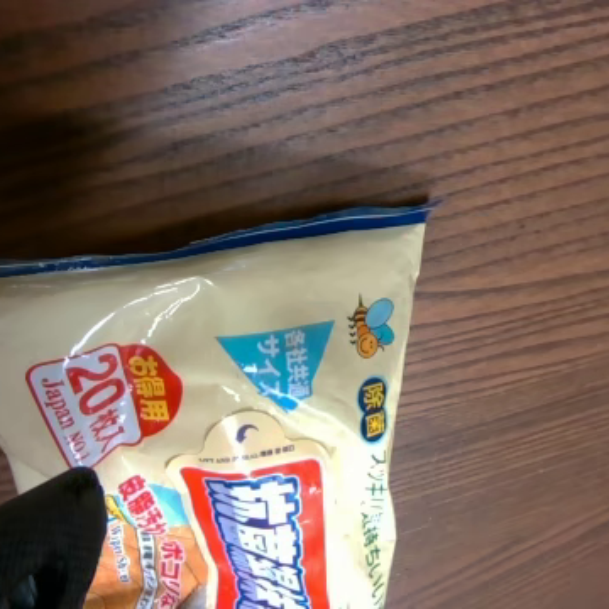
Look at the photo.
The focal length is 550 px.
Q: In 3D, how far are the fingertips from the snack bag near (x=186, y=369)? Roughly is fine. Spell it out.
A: three inches
